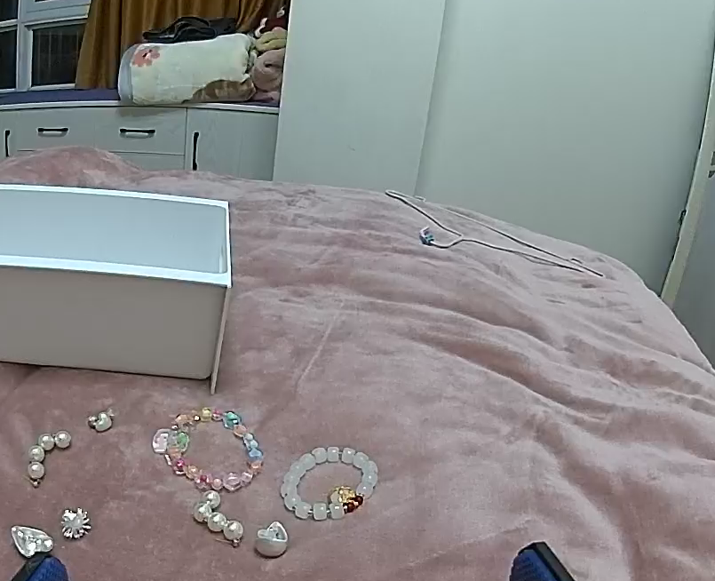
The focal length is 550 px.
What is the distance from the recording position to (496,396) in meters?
0.443

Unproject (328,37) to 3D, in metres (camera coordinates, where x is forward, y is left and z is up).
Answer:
(1.299, 0.057, 0.654)

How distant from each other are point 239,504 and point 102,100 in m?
1.814

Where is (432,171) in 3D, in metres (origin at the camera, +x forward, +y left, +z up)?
(1.462, -0.208, 0.326)

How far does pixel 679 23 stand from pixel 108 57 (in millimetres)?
2146

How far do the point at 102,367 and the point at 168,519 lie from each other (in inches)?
6.44

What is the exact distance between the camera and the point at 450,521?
1.028 feet

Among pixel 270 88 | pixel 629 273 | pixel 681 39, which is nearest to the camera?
pixel 629 273

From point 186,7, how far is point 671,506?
7.742ft

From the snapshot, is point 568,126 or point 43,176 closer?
point 43,176

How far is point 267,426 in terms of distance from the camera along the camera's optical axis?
14.99 inches

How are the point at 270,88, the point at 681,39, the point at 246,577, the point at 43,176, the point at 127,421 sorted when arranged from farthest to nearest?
1. the point at 270,88
2. the point at 681,39
3. the point at 43,176
4. the point at 127,421
5. the point at 246,577

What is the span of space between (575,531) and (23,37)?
2.900 metres

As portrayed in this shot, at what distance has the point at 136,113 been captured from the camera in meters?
1.704

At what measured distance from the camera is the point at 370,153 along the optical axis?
4.677ft

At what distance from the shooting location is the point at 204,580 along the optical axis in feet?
0.840

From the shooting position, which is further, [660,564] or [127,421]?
[127,421]

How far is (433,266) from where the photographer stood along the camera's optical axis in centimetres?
67.0

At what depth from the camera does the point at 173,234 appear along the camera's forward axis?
1.707 feet

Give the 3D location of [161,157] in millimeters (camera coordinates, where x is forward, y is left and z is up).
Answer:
(1762, 654, 477)

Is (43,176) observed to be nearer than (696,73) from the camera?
Yes

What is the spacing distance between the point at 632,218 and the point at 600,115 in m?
0.317

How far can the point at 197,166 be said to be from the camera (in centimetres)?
176.9
